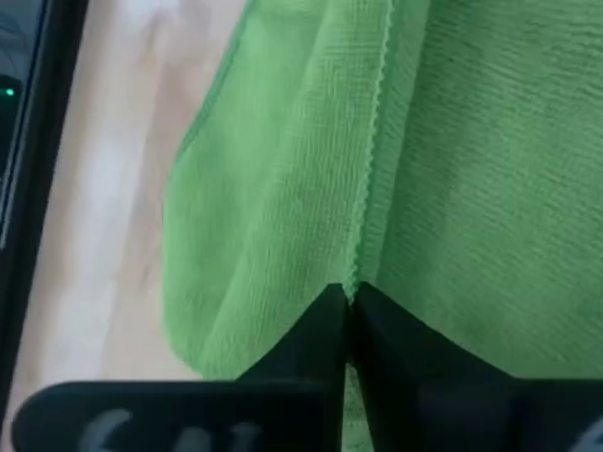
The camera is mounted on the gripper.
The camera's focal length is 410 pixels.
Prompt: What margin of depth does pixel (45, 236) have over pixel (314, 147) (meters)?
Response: Approximately 0.132 metres.

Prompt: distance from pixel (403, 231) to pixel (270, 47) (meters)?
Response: Approximately 0.091 metres.

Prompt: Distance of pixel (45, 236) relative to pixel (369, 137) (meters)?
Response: Approximately 0.236 metres.

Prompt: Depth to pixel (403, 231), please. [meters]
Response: Approximately 0.119 metres.

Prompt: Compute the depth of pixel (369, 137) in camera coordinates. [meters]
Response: Approximately 0.122 metres.

